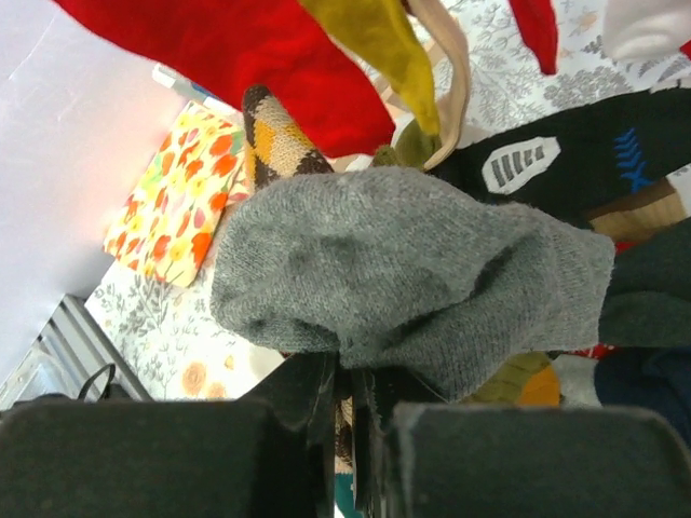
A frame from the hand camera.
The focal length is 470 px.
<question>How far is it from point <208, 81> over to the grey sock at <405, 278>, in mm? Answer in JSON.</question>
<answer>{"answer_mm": 178}</answer>
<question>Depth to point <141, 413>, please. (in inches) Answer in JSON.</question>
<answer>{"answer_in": 1.3}</answer>
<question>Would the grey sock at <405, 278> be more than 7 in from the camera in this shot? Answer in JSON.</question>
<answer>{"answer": false}</answer>
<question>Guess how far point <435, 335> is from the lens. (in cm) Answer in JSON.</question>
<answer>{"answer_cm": 9.8}</answer>
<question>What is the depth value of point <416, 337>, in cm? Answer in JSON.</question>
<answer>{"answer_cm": 9.8}</answer>
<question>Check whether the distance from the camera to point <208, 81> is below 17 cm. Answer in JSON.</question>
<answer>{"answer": false}</answer>
